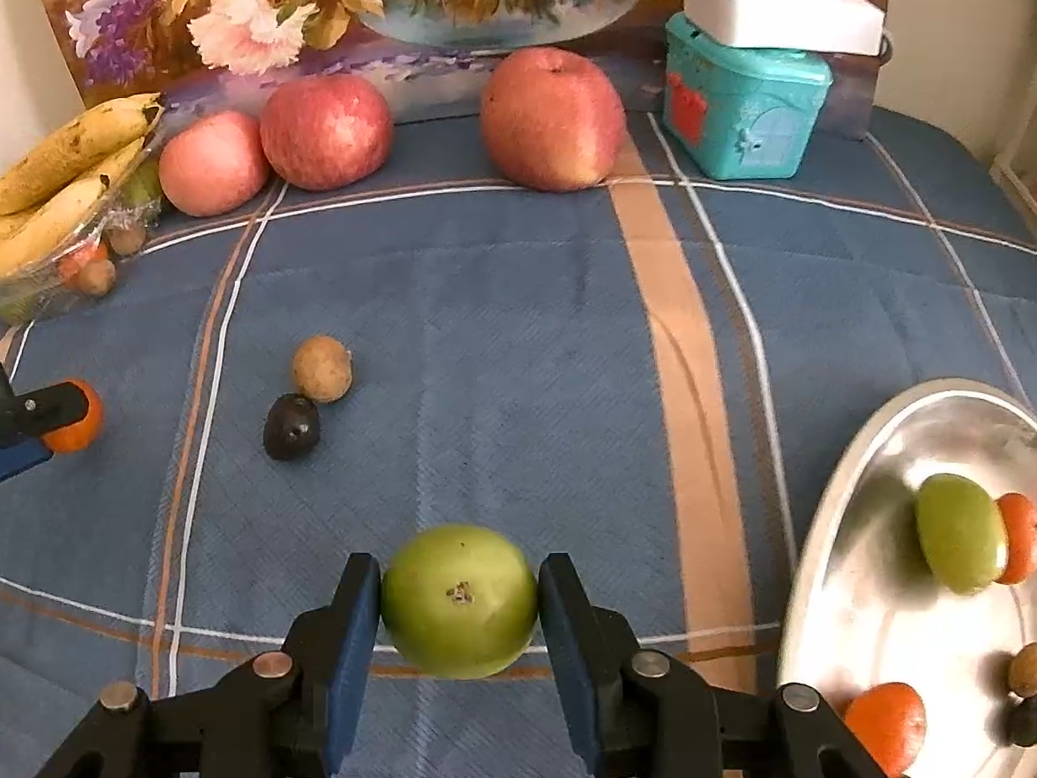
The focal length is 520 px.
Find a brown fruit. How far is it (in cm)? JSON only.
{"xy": [323, 371], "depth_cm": 19.6}
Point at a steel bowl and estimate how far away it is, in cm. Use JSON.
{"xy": [870, 619], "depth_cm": 13.9}
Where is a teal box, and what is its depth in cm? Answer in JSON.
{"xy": [740, 109], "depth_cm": 19.7}
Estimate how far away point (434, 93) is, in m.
0.283
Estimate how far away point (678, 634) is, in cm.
15.2
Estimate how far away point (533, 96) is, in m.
0.203
